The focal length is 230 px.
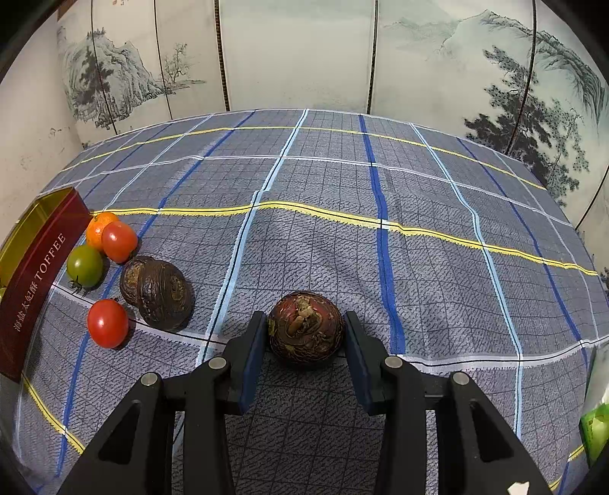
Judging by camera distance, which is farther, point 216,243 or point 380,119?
point 380,119

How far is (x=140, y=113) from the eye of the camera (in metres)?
0.87

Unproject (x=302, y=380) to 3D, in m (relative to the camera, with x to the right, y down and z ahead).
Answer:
(0.000, 0.062, 0.107)

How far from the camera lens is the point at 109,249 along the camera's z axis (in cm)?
13.9

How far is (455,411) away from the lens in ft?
0.16

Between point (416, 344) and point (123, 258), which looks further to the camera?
point (123, 258)

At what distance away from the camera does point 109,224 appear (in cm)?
14.3

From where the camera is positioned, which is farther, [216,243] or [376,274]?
[216,243]

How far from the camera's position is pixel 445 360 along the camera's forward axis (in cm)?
10.7

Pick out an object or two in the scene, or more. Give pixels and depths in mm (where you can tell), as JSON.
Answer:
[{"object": "dark brown passion fruit", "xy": [306, 329], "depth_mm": 102}, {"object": "green packet", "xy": [596, 427]}, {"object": "painted folding screen", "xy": [297, 53]}, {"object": "checked blue-grey tablecloth", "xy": [324, 229], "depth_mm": 173}]

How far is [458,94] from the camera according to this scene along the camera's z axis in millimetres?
451

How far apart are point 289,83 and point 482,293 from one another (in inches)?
30.62

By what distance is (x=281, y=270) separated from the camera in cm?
15.1

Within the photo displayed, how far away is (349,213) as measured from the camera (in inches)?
7.29

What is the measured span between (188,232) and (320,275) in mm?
113

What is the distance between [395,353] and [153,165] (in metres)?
0.36

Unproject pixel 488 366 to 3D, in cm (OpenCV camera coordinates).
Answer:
(11.6, 6.7, 10.0)

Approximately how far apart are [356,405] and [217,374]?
7.1 cm
